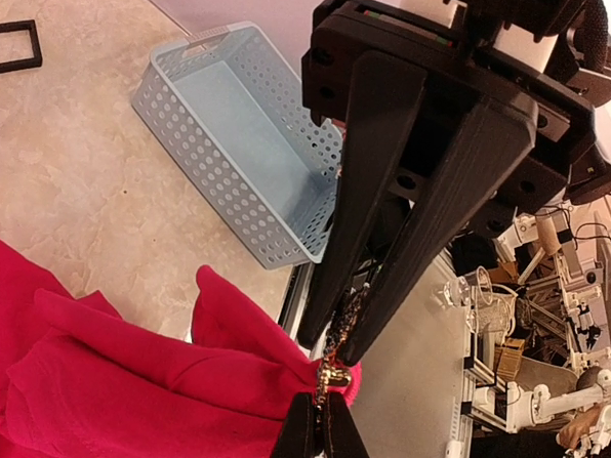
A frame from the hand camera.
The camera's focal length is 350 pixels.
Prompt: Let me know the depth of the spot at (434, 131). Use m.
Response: about 0.100 m

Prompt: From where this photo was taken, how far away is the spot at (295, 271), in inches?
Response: about 19.0 in

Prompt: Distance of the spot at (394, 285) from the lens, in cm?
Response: about 8.5 cm

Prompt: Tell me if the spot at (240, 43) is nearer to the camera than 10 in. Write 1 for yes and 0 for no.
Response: 0

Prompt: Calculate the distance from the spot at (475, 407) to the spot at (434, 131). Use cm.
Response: about 80.8 cm

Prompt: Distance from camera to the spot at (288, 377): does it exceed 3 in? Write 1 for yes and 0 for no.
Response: 1

